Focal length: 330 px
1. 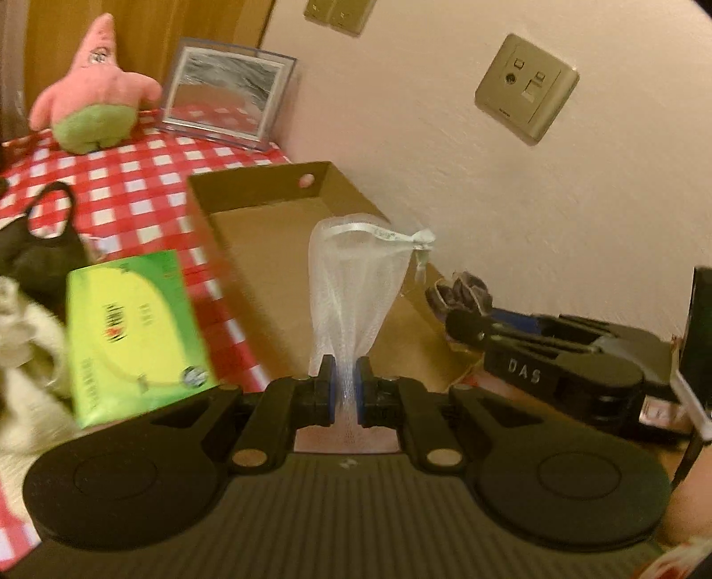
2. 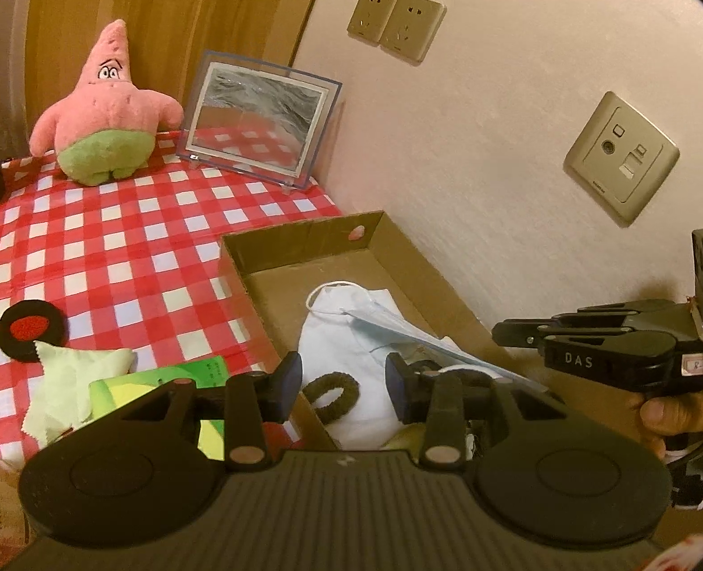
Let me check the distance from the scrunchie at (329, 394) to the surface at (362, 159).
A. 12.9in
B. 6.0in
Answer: A. 12.9in
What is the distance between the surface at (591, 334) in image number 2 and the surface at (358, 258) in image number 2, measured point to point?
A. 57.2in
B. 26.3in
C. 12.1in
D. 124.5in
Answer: C. 12.1in
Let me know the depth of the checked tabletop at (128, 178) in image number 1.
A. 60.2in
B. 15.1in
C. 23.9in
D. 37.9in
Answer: B. 15.1in
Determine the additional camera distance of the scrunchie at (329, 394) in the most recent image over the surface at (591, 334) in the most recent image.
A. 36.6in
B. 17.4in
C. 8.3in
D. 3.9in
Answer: D. 3.9in
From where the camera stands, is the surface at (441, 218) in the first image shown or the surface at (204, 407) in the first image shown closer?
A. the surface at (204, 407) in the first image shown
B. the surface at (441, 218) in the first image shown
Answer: A. the surface at (204, 407) in the first image shown
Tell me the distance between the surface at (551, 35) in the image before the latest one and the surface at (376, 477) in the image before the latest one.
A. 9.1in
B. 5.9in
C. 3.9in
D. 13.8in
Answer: D. 13.8in
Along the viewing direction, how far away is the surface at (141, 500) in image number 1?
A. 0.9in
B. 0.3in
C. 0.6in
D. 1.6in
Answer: D. 1.6in
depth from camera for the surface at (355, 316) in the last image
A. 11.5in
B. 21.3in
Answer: A. 11.5in
